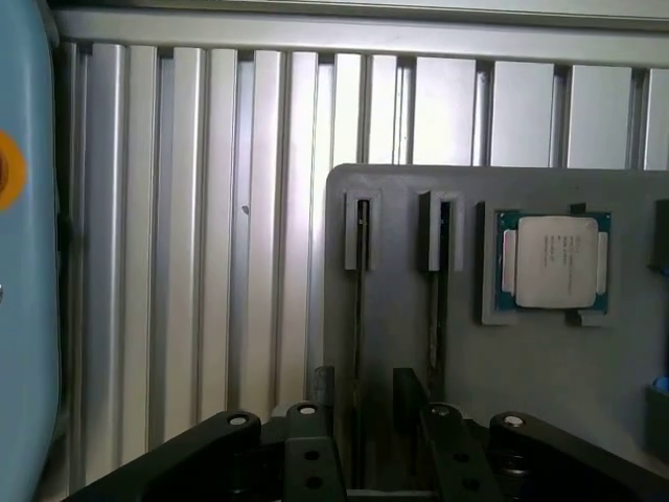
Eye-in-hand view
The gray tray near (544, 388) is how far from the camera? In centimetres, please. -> 20.3 centimeters
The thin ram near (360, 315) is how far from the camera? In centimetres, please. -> 20.0 centimeters
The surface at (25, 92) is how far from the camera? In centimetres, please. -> 16.4 centimeters
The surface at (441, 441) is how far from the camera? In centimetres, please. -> 9.3 centimeters
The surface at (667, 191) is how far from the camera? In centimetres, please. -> 20.1 centimeters
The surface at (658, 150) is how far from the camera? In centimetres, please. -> 20.9 centimeters
